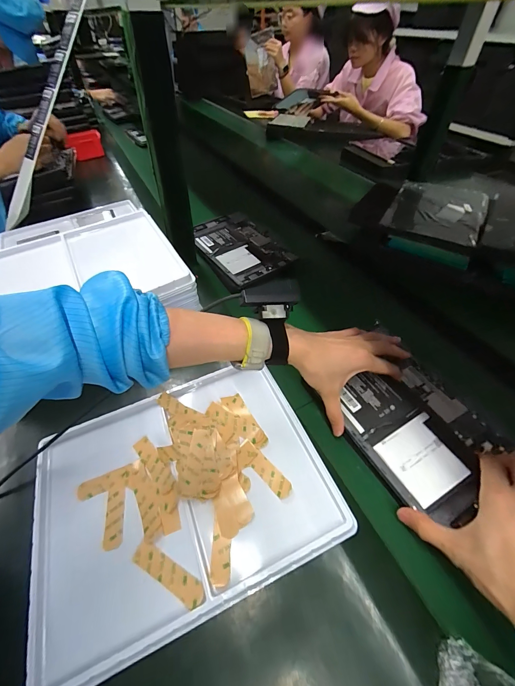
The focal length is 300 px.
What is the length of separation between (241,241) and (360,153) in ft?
2.210

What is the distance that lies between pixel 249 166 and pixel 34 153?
2.965ft

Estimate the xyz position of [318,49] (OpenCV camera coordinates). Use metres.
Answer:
(0.287, -1.395, 1.292)

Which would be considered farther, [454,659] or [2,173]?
[2,173]

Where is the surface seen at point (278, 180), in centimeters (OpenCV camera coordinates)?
(9.6, -78.9, 137.3)

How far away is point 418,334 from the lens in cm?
67.7

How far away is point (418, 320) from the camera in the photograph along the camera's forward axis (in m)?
0.671

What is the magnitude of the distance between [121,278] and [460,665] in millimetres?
441

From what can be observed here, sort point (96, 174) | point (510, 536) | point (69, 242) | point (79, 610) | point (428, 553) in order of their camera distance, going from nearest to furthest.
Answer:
1. point (510, 536)
2. point (79, 610)
3. point (428, 553)
4. point (69, 242)
5. point (96, 174)

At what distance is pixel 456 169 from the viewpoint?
1.021m

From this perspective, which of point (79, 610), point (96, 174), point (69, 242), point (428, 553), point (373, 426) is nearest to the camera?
point (79, 610)

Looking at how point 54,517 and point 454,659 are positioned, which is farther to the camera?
point 54,517

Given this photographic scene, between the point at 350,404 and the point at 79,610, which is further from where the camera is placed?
the point at 350,404

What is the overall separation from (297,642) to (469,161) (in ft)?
4.346

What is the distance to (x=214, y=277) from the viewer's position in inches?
24.20

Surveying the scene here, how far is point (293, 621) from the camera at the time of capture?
0.322 m

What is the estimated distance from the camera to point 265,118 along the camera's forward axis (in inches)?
54.80

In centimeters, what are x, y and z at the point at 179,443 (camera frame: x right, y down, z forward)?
(-10.1, 12.2, 39.9)

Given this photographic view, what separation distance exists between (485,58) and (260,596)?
2332mm

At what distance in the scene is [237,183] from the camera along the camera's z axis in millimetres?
1113

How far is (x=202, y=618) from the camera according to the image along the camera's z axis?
0.315m

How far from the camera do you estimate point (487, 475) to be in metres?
0.337

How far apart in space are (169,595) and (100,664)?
68mm
